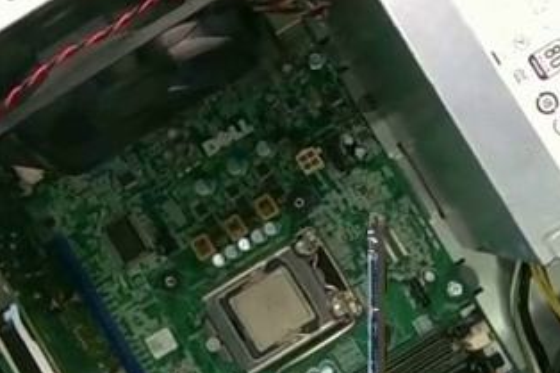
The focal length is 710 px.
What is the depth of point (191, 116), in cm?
35.3
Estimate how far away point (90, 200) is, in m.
0.35
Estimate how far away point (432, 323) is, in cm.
34.8
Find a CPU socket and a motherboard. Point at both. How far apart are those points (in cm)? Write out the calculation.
CPU socket: pixel (289, 304), depth ≈ 34.3 cm
Motherboard: pixel (147, 322), depth ≈ 35.0 cm
Difference in the image plane ≈ 7.2 cm
Depth difference = 35.0 - 34.3 = 0.7 cm
Distance = sqrt(difference in the image plane^2 + depth difference^2) = sqrt(7.2^2 + 0.7^2) = 7.2 cm
